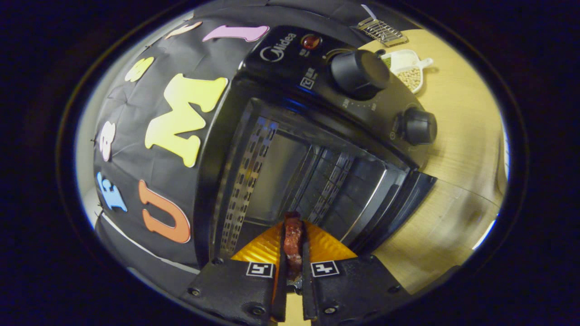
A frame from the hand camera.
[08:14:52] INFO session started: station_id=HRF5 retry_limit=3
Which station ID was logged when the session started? The logged station ID was HRF5.
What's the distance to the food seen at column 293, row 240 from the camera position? About 0.095 m.
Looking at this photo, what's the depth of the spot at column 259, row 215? About 0.347 m.
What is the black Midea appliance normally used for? Baking, toasting or heating food
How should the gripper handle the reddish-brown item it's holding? Grip it gently, without squashing it
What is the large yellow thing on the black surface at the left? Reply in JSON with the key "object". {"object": "letter M"}
